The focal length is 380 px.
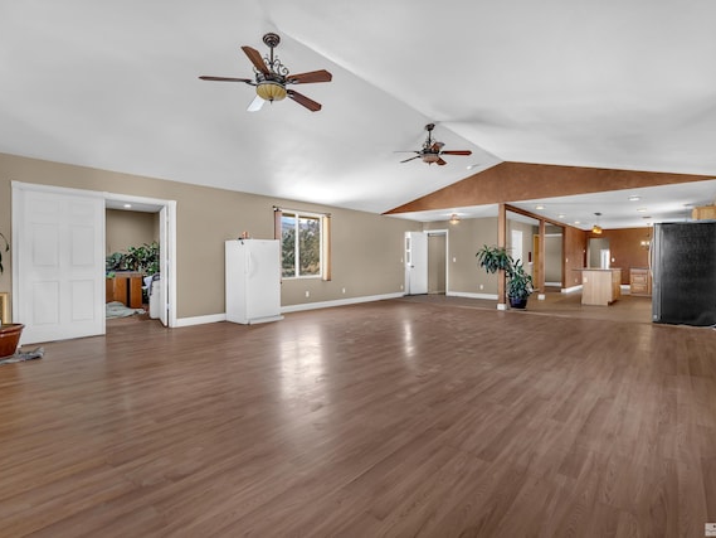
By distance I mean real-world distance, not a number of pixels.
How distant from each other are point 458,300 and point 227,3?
8689 mm

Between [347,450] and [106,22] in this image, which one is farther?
[106,22]

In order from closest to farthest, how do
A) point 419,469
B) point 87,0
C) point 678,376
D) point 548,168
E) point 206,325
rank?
point 419,469
point 87,0
point 678,376
point 206,325
point 548,168

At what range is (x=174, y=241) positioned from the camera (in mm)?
6255

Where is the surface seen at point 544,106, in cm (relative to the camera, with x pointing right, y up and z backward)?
(203, 177, -413)

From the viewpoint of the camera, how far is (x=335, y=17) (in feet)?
10.2

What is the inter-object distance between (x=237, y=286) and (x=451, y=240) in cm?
710

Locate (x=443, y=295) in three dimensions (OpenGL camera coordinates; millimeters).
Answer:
(2630, -813, -11609)

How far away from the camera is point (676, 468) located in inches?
79.5

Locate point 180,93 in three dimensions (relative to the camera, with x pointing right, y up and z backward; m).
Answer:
(-2.00, 1.97, -4.22)

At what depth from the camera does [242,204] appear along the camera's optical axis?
23.8ft

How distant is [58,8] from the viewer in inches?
115

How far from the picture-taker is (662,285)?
6.34m

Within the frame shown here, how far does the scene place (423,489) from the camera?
6.01ft

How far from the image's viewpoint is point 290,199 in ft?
26.6

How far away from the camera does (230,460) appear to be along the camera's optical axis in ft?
6.86

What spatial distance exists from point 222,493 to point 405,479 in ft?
2.95

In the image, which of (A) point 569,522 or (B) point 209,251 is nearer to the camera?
(A) point 569,522

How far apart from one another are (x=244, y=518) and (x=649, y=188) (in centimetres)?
793

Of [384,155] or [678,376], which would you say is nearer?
[678,376]

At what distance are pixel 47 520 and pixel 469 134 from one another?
6314 mm

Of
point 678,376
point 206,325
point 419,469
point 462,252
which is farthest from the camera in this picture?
point 462,252

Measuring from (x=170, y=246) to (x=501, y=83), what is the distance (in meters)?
5.42
